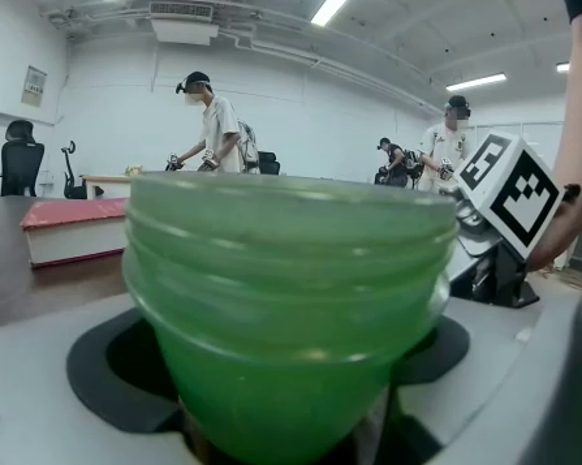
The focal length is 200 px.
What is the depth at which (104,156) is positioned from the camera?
90.84 inches

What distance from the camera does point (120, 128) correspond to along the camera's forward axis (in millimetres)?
2249

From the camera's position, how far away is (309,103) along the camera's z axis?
10.314ft

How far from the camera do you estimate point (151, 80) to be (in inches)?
83.89

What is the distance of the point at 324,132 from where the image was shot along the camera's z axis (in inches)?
135.61

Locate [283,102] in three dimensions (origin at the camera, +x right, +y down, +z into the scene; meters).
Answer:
(-0.129, -2.309, 2.991)

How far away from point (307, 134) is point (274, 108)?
80.3cm

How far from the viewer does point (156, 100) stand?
231.0 cm

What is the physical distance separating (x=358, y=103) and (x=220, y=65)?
2866mm

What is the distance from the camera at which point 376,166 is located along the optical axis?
4127mm

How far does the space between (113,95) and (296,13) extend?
11.122ft

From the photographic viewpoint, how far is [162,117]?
244.8 cm

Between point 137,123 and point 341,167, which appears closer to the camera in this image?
point 137,123

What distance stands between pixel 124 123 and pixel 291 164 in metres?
3.026

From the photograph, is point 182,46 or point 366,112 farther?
point 366,112

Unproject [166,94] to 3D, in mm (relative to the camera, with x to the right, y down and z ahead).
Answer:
(-2056, -2158, 2321)

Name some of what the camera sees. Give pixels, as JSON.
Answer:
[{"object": "cup", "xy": [291, 305]}]
